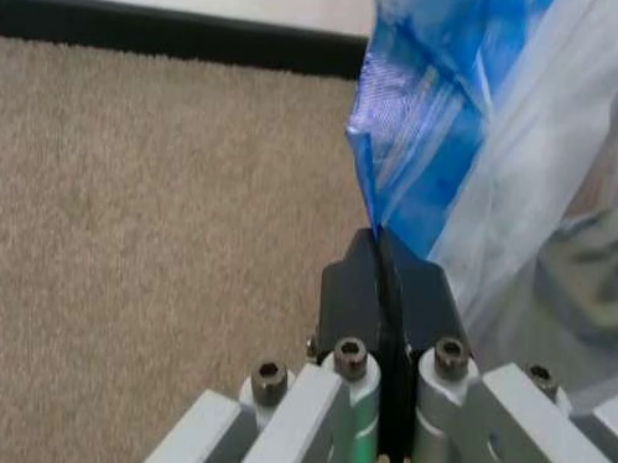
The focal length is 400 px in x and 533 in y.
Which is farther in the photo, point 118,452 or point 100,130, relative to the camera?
point 100,130

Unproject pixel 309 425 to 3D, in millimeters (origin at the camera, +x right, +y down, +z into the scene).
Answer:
(0, 26, 70)

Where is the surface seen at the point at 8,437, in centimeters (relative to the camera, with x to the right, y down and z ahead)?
(-23.9, 12.4, 33.5)

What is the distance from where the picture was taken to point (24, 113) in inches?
17.33

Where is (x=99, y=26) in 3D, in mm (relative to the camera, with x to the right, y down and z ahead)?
(-224, -165, 457)

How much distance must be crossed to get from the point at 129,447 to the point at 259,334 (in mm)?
126

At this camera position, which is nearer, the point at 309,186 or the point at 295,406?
the point at 295,406

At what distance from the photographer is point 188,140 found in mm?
441

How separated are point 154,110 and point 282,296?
0.21m

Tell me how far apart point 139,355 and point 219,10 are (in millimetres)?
279

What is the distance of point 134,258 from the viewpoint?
0.39 metres

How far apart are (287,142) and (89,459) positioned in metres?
0.29

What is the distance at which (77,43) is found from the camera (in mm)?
471

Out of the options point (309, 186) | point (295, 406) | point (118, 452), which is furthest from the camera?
point (309, 186)

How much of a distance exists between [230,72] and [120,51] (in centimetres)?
12.3

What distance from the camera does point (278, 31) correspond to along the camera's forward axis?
45.3cm

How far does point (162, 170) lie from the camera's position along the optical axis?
428 mm

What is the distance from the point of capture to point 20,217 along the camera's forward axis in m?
0.40

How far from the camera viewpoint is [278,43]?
0.46 meters

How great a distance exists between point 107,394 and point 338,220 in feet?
0.80

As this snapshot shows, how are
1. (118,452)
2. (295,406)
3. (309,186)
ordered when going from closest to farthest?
(295,406)
(118,452)
(309,186)

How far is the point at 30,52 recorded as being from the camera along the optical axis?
46.6cm

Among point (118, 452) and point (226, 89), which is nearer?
point (118, 452)
